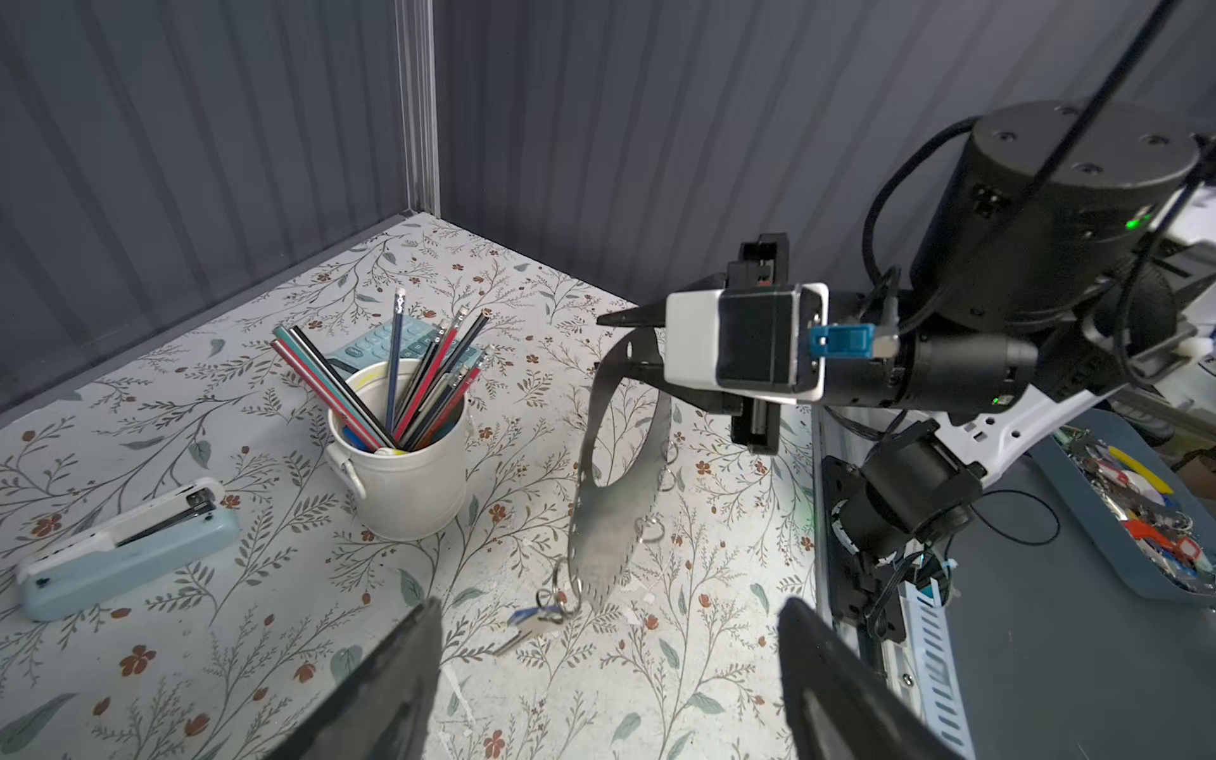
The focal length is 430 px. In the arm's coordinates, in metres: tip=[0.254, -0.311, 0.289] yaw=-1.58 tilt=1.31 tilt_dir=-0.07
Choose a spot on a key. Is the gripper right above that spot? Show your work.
Key: at (534, 626)
Spot straight below the gripper: below the image
Error right in the image ≈ -0.003 m
Error up in the image ≈ 0.099 m
Image right, in the arm's axes = (cos(yaw), sin(yaw)) = (cos(-1.58), sin(-1.58)) = (-0.009, -1.000)
Image up, in the arm's axes = (-sin(yaw), cos(yaw)) = (1.000, -0.009)
Move = error right * image right + error up * image up = -0.003 * (-0.009, -1.000) + 0.099 * (1.000, -0.009) = (0.099, 0.002) m
New position = tip + move = (0.254, -0.311) + (0.099, 0.002) = (0.353, -0.309) m
Length of the move = sqrt(0.099^2 + 0.002^2) = 0.099 m
Lined up (within 0.02 m)? 0.099 >= 0.02, so no
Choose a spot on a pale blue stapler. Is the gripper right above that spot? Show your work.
Pale blue stapler: at (175, 529)
Spot straight below the gripper: below the image
Error right in the image ≈ -0.266 m
Error up in the image ≈ 0.131 m
Image right, in the arm's axes = (cos(yaw), sin(yaw)) = (cos(-1.58), sin(-1.58)) = (-0.009, -1.000)
Image up, in the arm's axes = (-sin(yaw), cos(yaw)) = (1.000, -0.009)
Move = error right * image right + error up * image up = -0.266 * (-0.009, -1.000) + 0.131 * (1.000, -0.009) = (0.133, 0.265) m
New position = tip + move = (0.254, -0.311) + (0.133, 0.265) = (0.387, -0.046) m
Length of the move = sqrt(0.133^2 + 0.265^2) = 0.297 m
Lined up (within 0.02 m)? 0.297 >= 0.02, so no
